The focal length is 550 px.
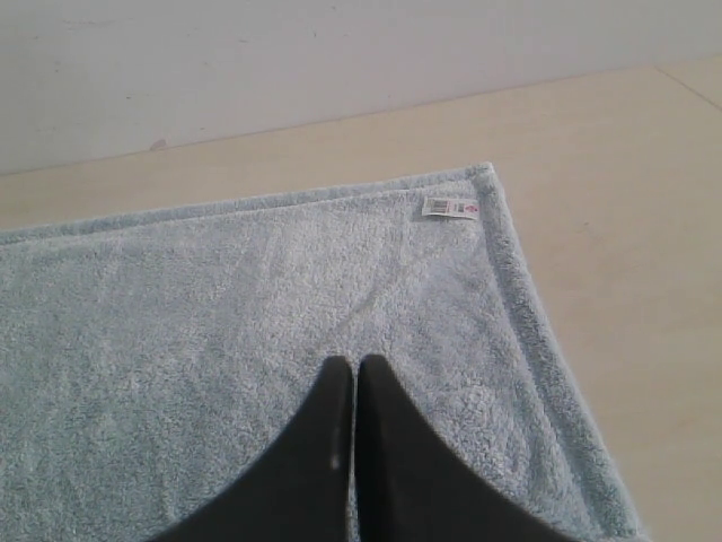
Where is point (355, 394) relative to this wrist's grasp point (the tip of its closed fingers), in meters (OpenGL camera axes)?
(0.000, 0.006, 0.021)

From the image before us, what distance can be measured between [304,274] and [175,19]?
34.9 cm

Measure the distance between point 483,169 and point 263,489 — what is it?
1.561 ft

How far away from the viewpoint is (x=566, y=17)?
24.34 inches

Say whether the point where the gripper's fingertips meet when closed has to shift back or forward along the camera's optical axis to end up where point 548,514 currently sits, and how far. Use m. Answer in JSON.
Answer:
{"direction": "forward", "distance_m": 0.141}

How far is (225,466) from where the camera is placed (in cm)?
30.7

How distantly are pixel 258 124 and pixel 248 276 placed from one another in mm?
294

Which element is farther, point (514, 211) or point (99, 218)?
point (99, 218)

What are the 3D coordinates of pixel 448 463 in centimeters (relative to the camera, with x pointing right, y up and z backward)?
(1.2, -3.0, -7.7)

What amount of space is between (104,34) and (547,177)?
1.593 feet

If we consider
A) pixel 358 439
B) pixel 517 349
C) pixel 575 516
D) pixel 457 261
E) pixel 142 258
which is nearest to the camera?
pixel 358 439

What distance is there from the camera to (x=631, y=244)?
0.40 m

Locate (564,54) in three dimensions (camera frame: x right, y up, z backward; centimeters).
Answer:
(23.6, 22.2, -64.5)

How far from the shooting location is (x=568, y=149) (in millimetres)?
529

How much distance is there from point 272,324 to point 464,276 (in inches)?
5.57

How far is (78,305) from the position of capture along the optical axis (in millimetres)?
447

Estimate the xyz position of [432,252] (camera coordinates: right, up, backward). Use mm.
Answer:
(57, -4, -429)

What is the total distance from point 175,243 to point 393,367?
0.838 feet

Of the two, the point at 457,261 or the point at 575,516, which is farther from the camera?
the point at 457,261

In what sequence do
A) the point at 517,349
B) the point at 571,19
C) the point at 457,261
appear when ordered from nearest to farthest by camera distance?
the point at 517,349, the point at 457,261, the point at 571,19

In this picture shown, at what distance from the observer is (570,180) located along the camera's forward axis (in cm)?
48.5

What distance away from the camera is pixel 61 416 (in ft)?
1.16

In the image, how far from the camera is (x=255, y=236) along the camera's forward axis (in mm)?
486

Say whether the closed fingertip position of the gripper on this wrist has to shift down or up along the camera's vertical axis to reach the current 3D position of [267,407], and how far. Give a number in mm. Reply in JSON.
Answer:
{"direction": "down", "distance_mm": 63}

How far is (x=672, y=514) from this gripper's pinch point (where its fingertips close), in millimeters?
214

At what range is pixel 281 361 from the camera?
0.36 m

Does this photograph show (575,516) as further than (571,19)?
No
